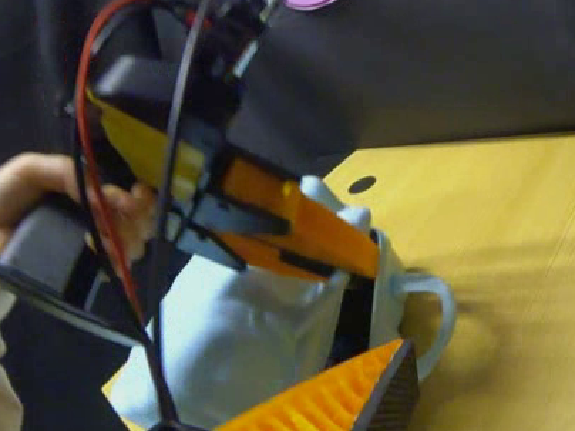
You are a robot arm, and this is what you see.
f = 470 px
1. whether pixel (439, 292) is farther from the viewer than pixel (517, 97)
no
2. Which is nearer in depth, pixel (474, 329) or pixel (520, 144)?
pixel (474, 329)
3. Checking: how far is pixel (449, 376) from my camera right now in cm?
39.2 centimeters
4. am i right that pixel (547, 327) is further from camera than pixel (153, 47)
no
